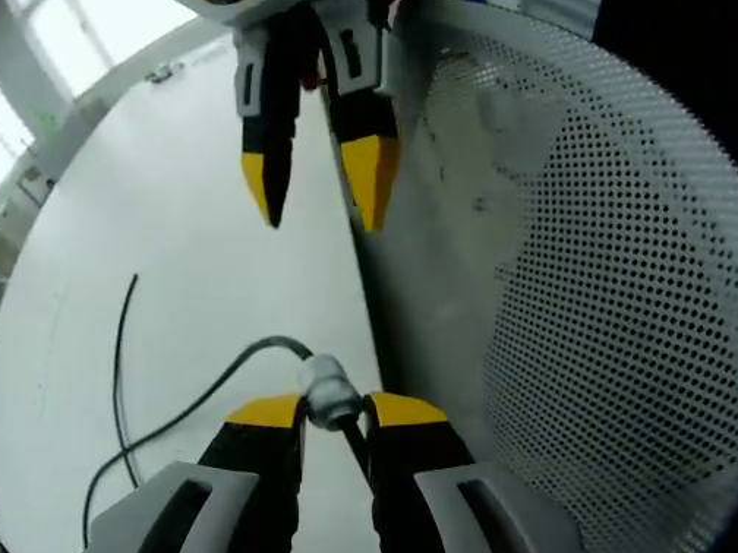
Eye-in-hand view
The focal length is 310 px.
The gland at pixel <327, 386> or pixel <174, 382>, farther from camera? In terms of distance to the camera, between the gland at pixel <327, 386> and pixel <174, 382> the larger belongs to pixel <174, 382>.
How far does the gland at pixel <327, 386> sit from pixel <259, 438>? Pixel <259, 438> and the gland at pixel <327, 386> are 4.2 centimeters apart.
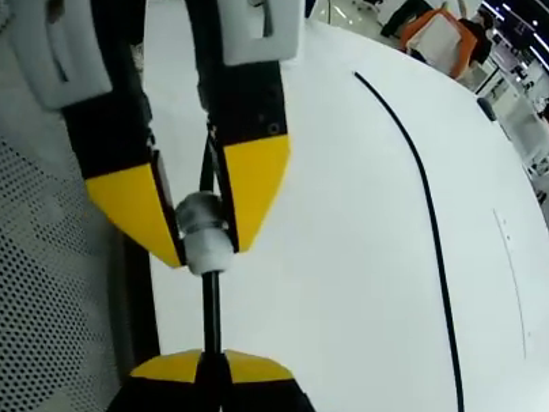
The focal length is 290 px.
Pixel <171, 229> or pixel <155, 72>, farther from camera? In terms of distance to the camera, between pixel <171, 229> and pixel <155, 72> the larger belongs to pixel <155, 72>.
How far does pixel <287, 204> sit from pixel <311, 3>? Pixel <311, 3> and pixel <287, 204> are 61.3 centimeters apart.
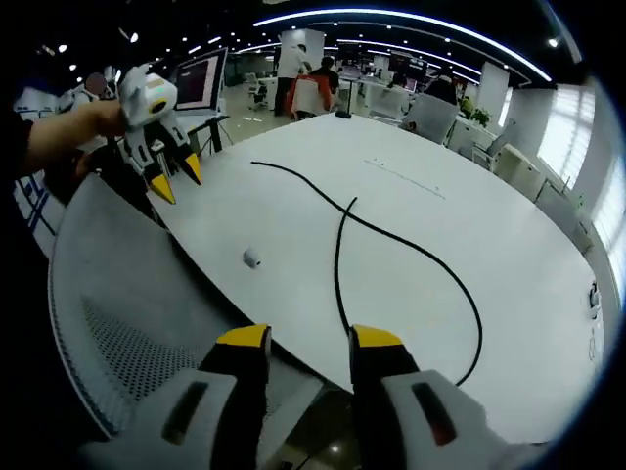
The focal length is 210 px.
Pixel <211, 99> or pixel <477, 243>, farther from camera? In terms of distance to the camera, between pixel <211, 99> and pixel <477, 243> the larger belongs to pixel <211, 99>.
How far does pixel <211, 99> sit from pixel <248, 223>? Pixel <248, 223> and pixel <211, 99> are 47.4 centimeters apart.
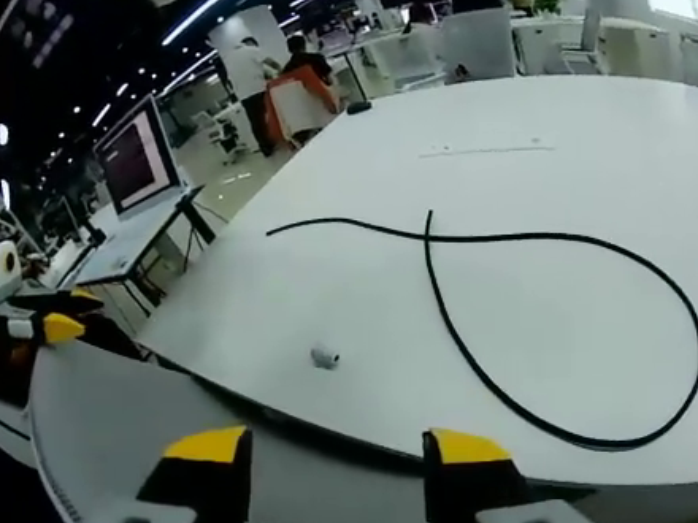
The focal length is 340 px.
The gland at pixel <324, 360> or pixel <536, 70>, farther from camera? In terms of distance to the camera, between the gland at pixel <324, 360> and pixel <536, 70> the larger belongs to pixel <536, 70>.
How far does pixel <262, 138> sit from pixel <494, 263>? Pixel <494, 263> and pixel <262, 138> are 412.6 centimeters apart.
